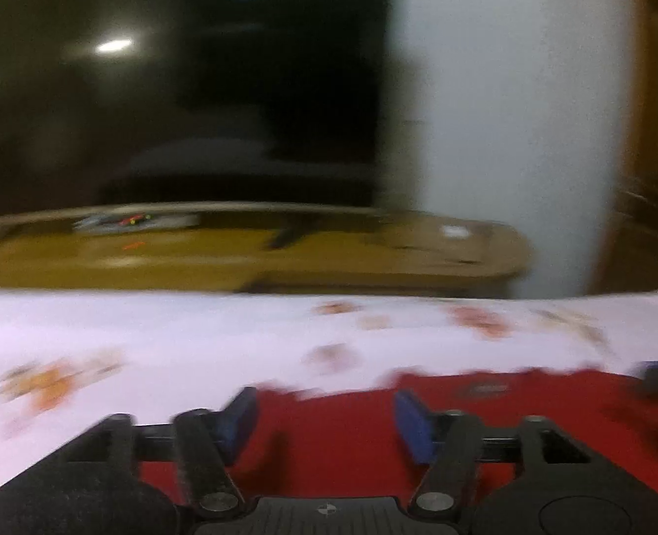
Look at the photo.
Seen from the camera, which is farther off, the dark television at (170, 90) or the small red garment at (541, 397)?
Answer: The dark television is further.
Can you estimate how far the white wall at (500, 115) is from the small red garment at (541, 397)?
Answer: Roughly 97.5 cm.
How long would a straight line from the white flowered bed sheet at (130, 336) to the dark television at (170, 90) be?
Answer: Estimated: 55.9 cm.
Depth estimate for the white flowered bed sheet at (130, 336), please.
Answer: 26.0 cm.
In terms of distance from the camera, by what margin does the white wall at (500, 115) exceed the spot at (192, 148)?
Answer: The white wall at (500, 115) is 27.7 cm farther back.
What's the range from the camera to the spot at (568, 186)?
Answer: That's 105.5 cm.
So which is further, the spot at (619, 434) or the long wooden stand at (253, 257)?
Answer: The long wooden stand at (253, 257) is further.
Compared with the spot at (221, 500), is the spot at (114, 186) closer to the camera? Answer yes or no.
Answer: No
